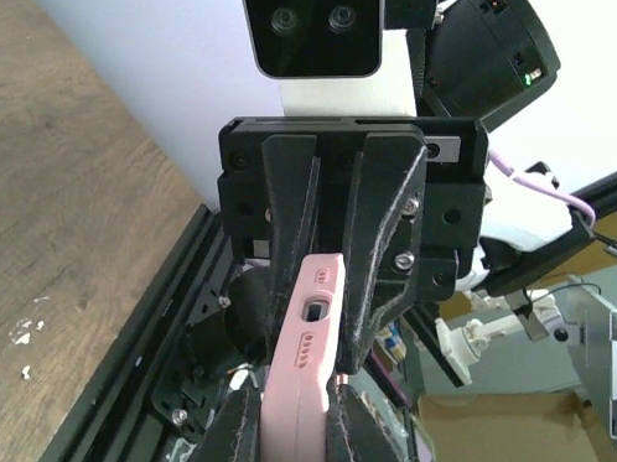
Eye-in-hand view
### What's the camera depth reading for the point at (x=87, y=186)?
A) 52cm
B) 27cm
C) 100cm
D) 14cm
A) 52cm

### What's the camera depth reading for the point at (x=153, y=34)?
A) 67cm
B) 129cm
A) 67cm

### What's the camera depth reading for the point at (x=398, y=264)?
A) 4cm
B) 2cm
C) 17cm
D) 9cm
C) 17cm

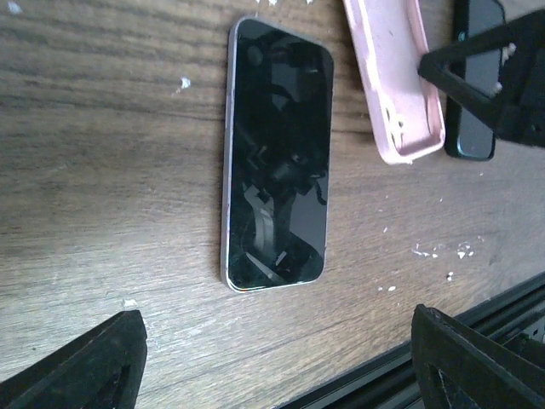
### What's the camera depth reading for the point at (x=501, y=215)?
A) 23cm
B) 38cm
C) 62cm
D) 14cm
B) 38cm

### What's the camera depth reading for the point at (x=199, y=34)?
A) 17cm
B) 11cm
A) 17cm

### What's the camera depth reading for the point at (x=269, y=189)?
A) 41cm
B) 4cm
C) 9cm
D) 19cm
D) 19cm

